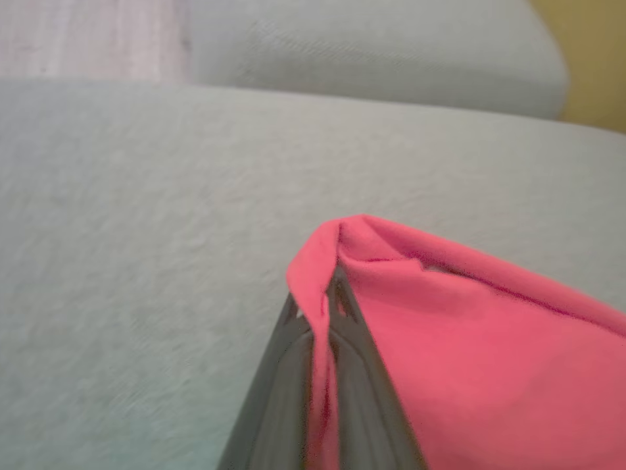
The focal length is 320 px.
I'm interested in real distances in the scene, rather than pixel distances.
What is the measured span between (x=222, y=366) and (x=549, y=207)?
280 mm

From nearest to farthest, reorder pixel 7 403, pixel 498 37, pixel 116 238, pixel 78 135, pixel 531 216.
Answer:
pixel 7 403, pixel 116 238, pixel 78 135, pixel 531 216, pixel 498 37

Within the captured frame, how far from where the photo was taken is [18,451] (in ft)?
0.343

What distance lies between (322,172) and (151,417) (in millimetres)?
157

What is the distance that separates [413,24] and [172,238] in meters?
0.413

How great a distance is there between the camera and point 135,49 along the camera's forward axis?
2.220 ft

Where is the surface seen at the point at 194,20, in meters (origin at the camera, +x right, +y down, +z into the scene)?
(-0.126, -0.230, 0.350)

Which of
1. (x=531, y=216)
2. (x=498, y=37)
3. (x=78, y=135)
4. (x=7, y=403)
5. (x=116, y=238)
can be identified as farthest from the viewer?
(x=498, y=37)

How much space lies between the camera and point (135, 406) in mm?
121

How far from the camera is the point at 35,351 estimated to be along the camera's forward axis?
120 millimetres

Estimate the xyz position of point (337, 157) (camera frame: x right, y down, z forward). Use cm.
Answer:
(1.7, -5.2, 22.1)

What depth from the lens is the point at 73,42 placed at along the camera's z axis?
0.663m

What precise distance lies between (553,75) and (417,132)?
0.438 meters

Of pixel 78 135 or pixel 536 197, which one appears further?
pixel 536 197

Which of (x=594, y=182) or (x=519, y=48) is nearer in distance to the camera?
(x=594, y=182)

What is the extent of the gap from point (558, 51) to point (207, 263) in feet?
2.279

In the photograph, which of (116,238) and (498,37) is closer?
(116,238)

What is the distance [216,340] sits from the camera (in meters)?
0.140

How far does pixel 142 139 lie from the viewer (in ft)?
0.612

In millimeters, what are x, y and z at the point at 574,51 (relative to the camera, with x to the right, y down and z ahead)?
(432, -304, 515)

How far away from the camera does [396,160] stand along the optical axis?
0.778ft

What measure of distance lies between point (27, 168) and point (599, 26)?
2.387ft

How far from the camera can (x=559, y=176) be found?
0.295 meters
